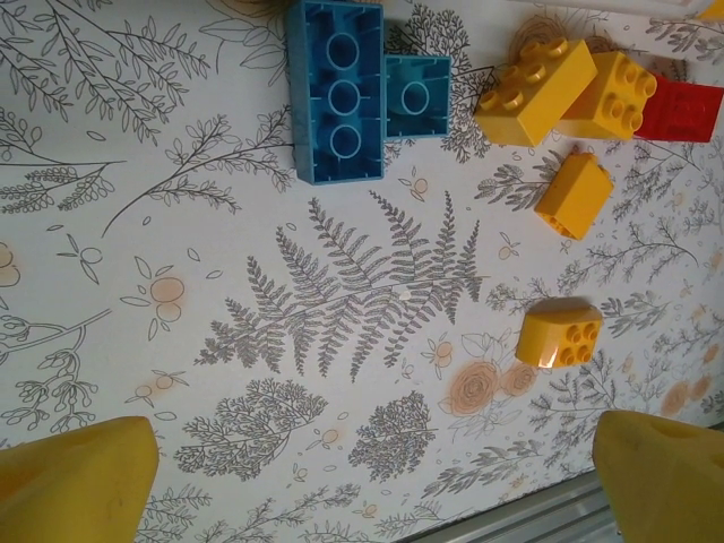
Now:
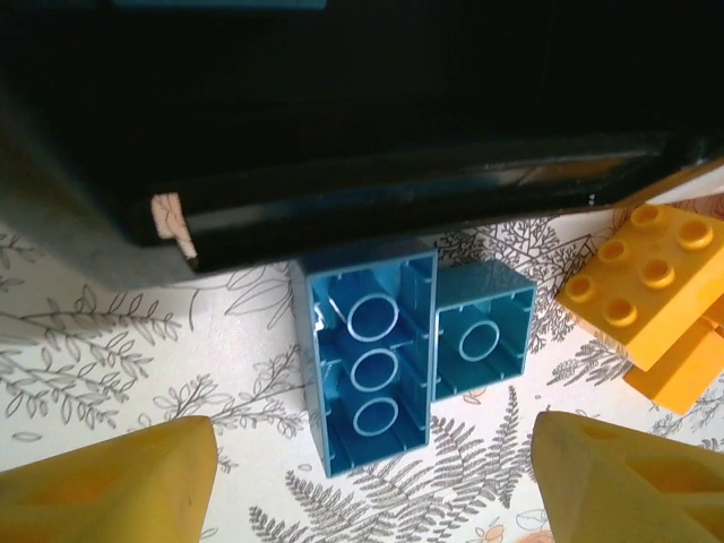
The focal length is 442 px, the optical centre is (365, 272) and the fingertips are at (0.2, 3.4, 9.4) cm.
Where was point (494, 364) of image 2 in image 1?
[427, 125]
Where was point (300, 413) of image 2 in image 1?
[288, 170]
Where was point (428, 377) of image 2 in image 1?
[380, 113]
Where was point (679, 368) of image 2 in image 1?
[571, 188]
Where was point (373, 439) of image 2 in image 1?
[344, 161]
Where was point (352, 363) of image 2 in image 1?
[329, 86]
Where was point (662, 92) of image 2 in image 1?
out of view
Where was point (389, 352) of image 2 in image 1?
[354, 85]
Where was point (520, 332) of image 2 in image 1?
[443, 98]
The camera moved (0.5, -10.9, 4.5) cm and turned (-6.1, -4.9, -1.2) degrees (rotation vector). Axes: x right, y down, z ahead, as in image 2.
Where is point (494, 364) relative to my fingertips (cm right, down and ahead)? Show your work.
Match in image 1: (427, 125)
Lens distortion: small
Corrected for the turn = (427, 125) rotated by (6.1, 4.9, 1.2) degrees = (473, 69)
Disparity in y = 69 − 364 = -295 px
Pixels from centre = 69 − 272 = -203 px
Depth = (focal length × move down − pixels from centre × move ahead) ÷ disparity = (442 × (-10.9) − (-203) × 4.5) ÷ (-295) = (-4817.8 − (-913.5)) ÷ (-295) = -3904.3 ÷ (-295) = 13.2 cm
Right of the camera = (x − centre x) × depth ÷ focal length = (494 − 365) × 13.2 ÷ 442 = 3.9 cm
Down from the camera = (y − centre y) × depth ÷ focal length = (364 − 272) × 13.2 ÷ 442 = 2.7 cm
From the fingertips = (right, down, depth) − fingertips = (3.9, 2.7, 13.2) − (0.2, 3.4, 9.4) = (3.7, -0.7, 3.8) cm
Is that point where the fingertips would close? no
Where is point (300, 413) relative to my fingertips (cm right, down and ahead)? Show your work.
Match in image 1: (288, 170)
Lens distortion: small
Corrected for the turn = (288, 170) rotated by (6.1, 4.9, 1.2) degrees = (327, 119)
Disparity in y = 119 − 413 = -294 px
Pixels from centre = 119 − 272 = -153 px
Depth = (focal length × move down − pixels from centre × move ahead) ÷ disparity = (442 × (-10.9) − (-153) × 4.5) ÷ (-294) = (-4817.8 − (-688.5)) ÷ (-294) = -4129.3 ÷ (-294) = 14.0 cm
Right of the camera = (x − centre x) × depth ÷ focal length = (300 − 365) × 14.0 ÷ 442 = -2.1 cm
Down from the camera = (y − centre y) × depth ÷ focal length = (413 − 272) × 14.0 ÷ 442 = 4.5 cm
From the fingertips = (right, down, depth) − fingertips = (-2.1, 4.5, 14.0) − (0.2, 3.4, 9.4) = (-2.3, 1.1, 4.6) cm
Is that point where the fingertips would close? no
